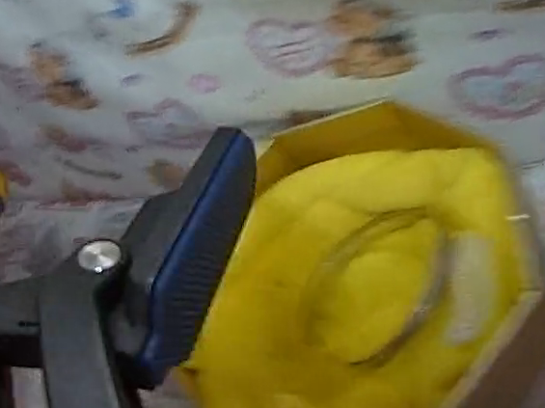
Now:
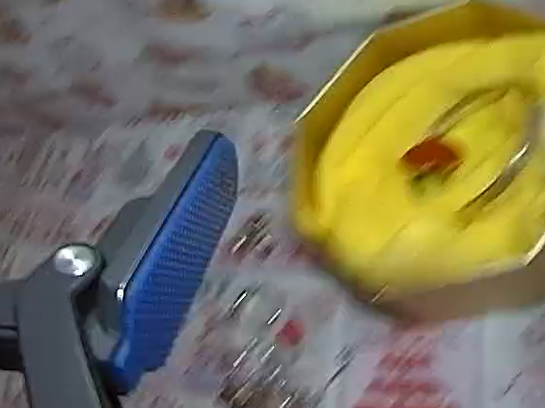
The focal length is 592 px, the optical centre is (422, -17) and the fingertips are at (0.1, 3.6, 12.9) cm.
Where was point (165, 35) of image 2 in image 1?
[59, 120]
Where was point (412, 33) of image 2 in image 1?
[315, 138]
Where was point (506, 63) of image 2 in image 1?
[421, 182]
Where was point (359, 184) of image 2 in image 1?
[248, 313]
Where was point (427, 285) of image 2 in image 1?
out of view
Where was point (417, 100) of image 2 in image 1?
[320, 217]
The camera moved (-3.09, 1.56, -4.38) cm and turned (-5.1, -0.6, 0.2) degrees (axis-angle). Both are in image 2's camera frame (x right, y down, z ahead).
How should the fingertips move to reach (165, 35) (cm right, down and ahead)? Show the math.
Match in image 1: (59, 120)
Lens distortion: too large to triangulate
Estimated depth ≈ 27.0 cm
Right of the camera ≈ -12.6 cm
Down from the camera ≈ 2.5 cm
Offset = (right, down, depth) − fingertips = (-12.6, 2.5, 27.0) − (0.1, 3.6, 12.9) = (-12.7, -1.1, 14.1) cm
Between the fingers? no
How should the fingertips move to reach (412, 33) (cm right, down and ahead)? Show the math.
Match in image 1: (315, 138)
Lens distortion: small
Corrected for the turn = (315, 138) rotated by (5.1, 0.6, -0.2) degrees = (324, 83)
Disparity in x = 324 − 412 = -88 px
Pixels from centre = 324 − 422 = -98 px
Depth = (focal length × move right − pixels from centre × move ahead) ÷ disparity = (592 × (-3.09) − (-98) × (-4.38)) ÷ (-88) = (-1829.28 − 429.24) ÷ (-88) = -2258.52 ÷ (-88) = 25.7 cm
Right of the camera = (x − centre x) × depth ÷ focal length = (412 − 422) × 25.7 ÷ 592 = -0.4 cm
Down from the camera = (y − centre y) × depth ÷ focal length = (33 − (-17)) × 25.7 ÷ 592 = 2.2 cm
Offset = (right, down, depth) − fingertips = (-0.4, 2.2, 25.7) − (0.1, 3.6, 12.9) = (-0.5, -1.4, 12.8) cm
Between the fingers? no
